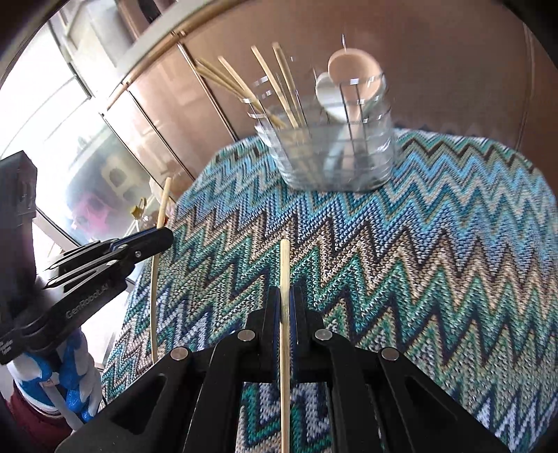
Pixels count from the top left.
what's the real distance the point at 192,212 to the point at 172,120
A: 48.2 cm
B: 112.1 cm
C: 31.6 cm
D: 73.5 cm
C
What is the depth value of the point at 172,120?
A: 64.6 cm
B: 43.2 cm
B
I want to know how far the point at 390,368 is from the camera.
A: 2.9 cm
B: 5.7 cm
B
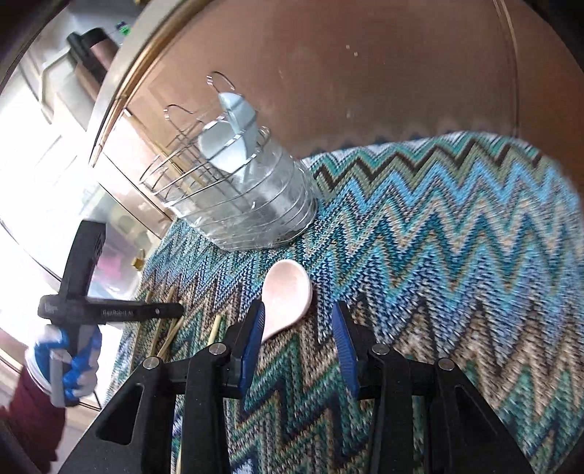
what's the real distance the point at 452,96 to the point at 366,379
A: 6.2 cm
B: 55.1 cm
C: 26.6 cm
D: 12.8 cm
C
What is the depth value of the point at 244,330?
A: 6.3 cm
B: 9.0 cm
B
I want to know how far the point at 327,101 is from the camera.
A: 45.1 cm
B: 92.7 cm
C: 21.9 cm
C
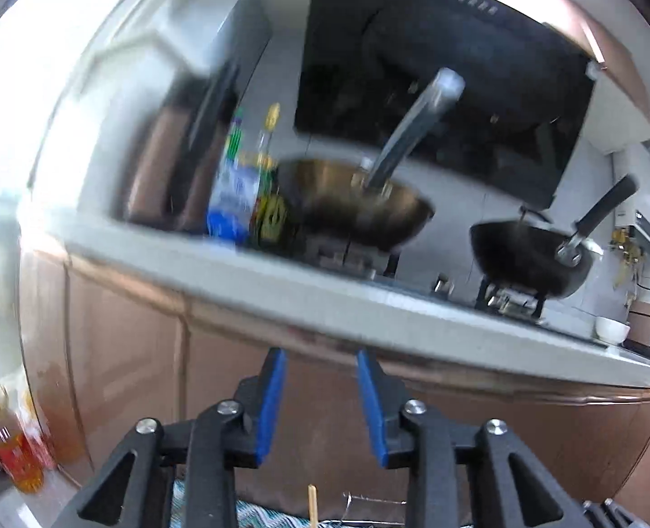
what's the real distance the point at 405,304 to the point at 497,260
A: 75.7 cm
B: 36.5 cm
B
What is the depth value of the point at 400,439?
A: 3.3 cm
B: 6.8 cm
B
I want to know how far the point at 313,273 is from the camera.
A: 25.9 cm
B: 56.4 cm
A
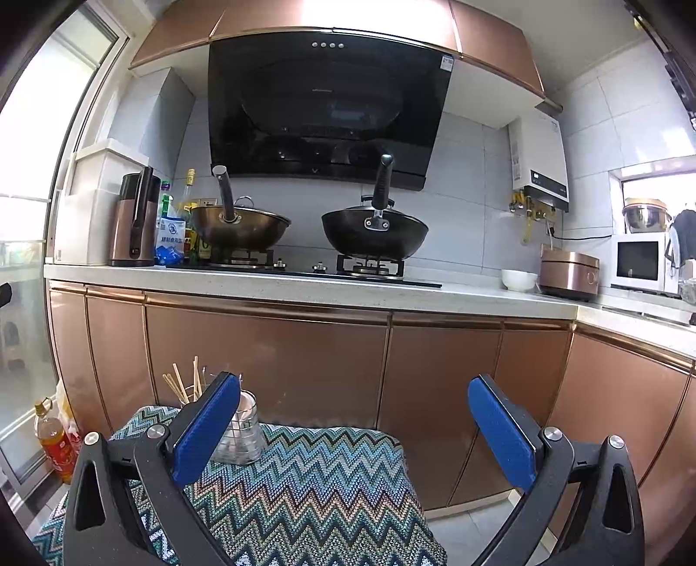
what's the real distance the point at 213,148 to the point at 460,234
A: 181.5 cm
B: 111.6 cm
B
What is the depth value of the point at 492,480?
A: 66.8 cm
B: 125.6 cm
A
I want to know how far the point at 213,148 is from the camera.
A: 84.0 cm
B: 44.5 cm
A
